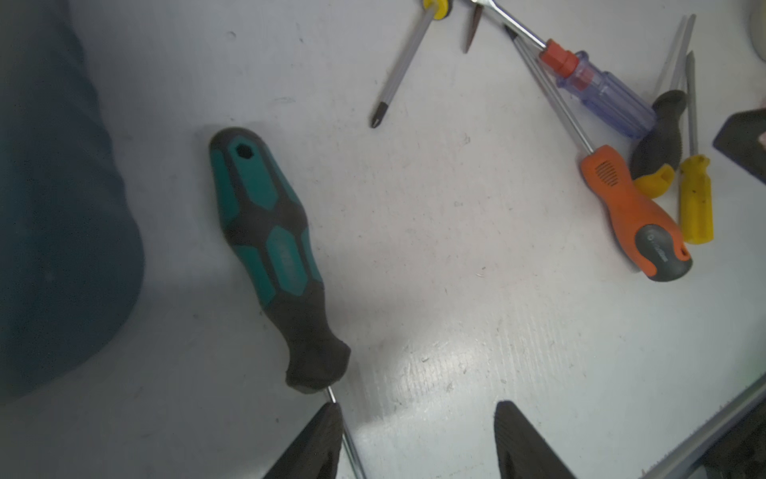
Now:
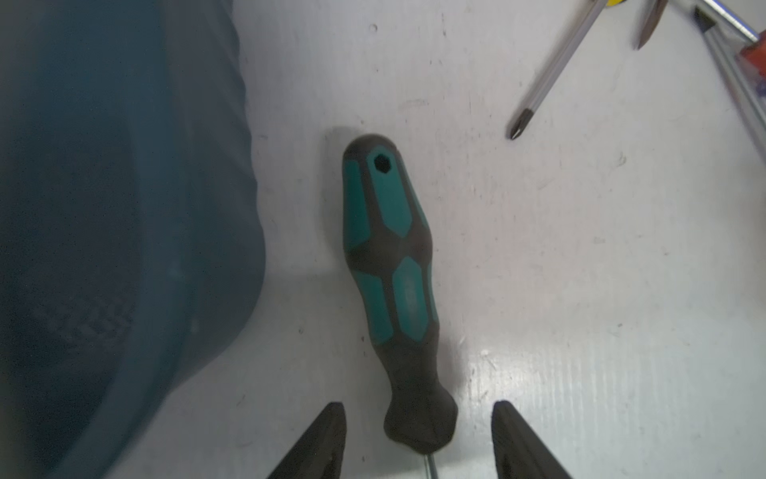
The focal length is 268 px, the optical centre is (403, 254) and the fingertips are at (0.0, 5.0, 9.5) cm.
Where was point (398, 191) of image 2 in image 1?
[262, 173]
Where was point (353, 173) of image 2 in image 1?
[218, 161]
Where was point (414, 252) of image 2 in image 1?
[284, 222]
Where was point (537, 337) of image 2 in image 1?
[419, 287]
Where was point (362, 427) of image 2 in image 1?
[271, 393]
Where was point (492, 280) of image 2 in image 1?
[374, 245]
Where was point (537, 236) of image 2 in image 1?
[407, 205]
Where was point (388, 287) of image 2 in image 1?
[264, 254]
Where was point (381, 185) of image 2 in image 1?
[244, 168]
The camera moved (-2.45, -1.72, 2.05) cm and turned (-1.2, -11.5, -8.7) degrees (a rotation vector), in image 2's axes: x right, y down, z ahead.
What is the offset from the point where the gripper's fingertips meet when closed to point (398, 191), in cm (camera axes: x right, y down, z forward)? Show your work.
Match in image 1: (262, 173)
Lens distortion: small
With the camera's turn undone = (262, 173) rotated by (1.2, 11.5, 8.7) degrees = (337, 158)
Disparity in x = 337 − 398 = -61 px
Pixels from centre = 337 − 403 = -66 px
Depth = (focal length × move right − pixels from centre × move ahead) / disparity = (268 × (-2.45) − (-66) × 2.05) / (-61) = (-656.6 − (-135.3)) / (-61) = -521.3 / (-61) = 8.5 cm
Right of the camera = (x − centre x) × depth / focal length = (398 − 403) × 8.5 / 268 = -0.2 cm
Down from the camera = (y − centre y) × depth / focal length = (191 − 254) × 8.5 / 268 = -2.0 cm
Offset = (right, down, depth) − fingertips = (-0.2, -2.0, 8.5) − (0.0, 5.0, 9.5) = (-0.2, -7.0, -1.0) cm
Between the fingers? no
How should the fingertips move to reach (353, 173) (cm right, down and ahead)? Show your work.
Match in image 1: (218, 161)
Lens distortion: small
With the camera's turn undone = (218, 161) rotated by (1.2, 11.5, 8.7) degrees = (302, 144)
Disparity in x = 302 − 353 = -51 px
Pixels from centre = 302 − 403 = -101 px
Depth = (focal length × move right − pixels from centre × move ahead) / disparity = (268 × (-2.45) − (-101) × 2.05) / (-51) = (-656.6 − (-207.05)) / (-51) = -449.55 / (-51) = 8.8 cm
Right of the camera ≈ -1.6 cm
Down from the camera ≈ -2.5 cm
Offset = (right, down, depth) − fingertips = (-1.6, -2.5, 8.8) − (0.0, 5.0, 9.5) = (-1.6, -7.5, -0.7) cm
Between the fingers? no
